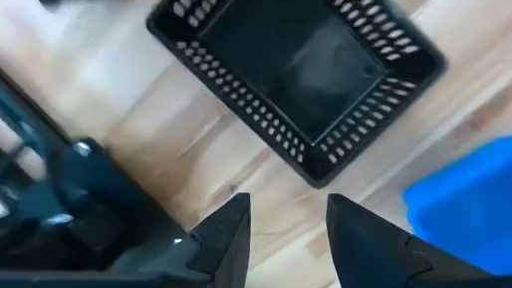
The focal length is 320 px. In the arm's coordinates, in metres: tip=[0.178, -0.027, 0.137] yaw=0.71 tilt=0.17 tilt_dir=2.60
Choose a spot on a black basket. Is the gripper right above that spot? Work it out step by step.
Black basket: pixel (295, 40)
Spot straight below the gripper: (290, 154)
Gap right in the picture: about 0.004 m
Gap up in the picture: about 0.078 m
Picture right, in the arm's axes = (cos(yaw), sin(yaw)) = (cos(0.71), sin(0.71)) = (0.758, 0.652)
Picture up, in the arm's axes = (-sin(yaw), cos(yaw)) = (-0.652, 0.758)
Move = gap right * picture right + gap up * picture up = 0.004 * (0.758, 0.652) + 0.078 * (-0.652, 0.758) = (-0.048, 0.062) m
New position = tip + move = (0.178, -0.027) + (-0.048, 0.062) = (0.130, 0.035) m
Length of the move = sqrt((-0.048)^2 + 0.062^2) = 0.078 m
Lined up (within 0.02 m)? 0.078 >= 0.02, so no
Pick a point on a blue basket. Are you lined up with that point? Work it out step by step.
Blue basket: pixel (496, 205)
Spot straight below the gripper: (290, 154)
Gap right in the picture: about 0.170 m
Gap up in the picture: about -0.052 m
Picture right, in the arm's axes = (cos(yaw), sin(yaw)) = (cos(0.71), sin(0.71)) = (0.758, 0.652)
Picture up, in the arm's axes = (-sin(yaw), cos(yaw)) = (-0.652, 0.758)
Move = gap right * picture right + gap up * picture up = 0.170 * (0.758, 0.652) + (-0.052) * (-0.652, 0.758) = (0.163, 0.071) m
New position = tip + move = (0.178, -0.027) + (0.163, 0.071) = (0.341, 0.044) m
Length of the move = sqrt(0.163^2 + 0.071^2) = 0.178 m
Lined up (within 0.02 m)? 0.178 >= 0.02, so no
